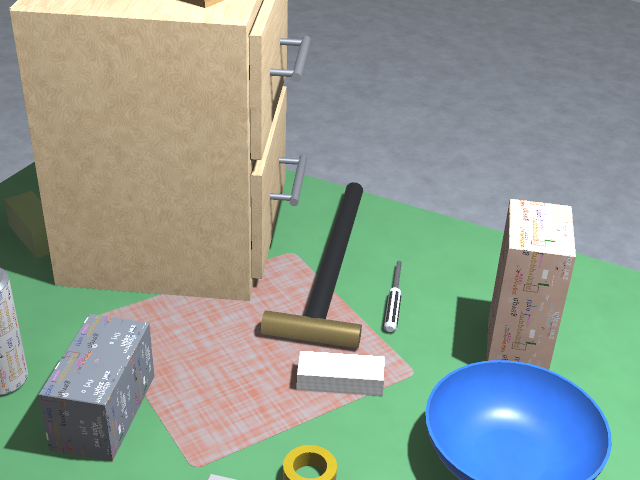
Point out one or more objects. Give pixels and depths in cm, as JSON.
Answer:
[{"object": "block", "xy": [340, 373], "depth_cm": 94.4}]

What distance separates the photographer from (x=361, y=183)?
2789mm

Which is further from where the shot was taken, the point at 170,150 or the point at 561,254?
the point at 170,150

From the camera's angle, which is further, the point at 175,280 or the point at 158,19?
the point at 175,280

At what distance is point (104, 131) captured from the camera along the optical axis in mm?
963

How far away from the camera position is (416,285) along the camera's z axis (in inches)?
43.80

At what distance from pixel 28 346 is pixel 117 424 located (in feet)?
0.634

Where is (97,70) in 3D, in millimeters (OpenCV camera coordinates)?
(-227, -173, 924)

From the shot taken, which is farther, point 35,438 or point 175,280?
point 175,280

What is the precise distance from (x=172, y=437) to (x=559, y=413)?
387mm

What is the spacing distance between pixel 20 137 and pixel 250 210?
2160mm

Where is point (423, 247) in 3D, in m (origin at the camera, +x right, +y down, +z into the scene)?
(0.135, 0.010, 1.181)

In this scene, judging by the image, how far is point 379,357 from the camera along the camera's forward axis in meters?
0.967

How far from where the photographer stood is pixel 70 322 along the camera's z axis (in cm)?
103.3

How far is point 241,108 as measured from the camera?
0.933 metres

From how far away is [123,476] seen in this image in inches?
33.53

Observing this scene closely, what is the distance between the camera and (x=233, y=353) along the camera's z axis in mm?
998

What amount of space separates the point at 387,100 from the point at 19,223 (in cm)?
227.6
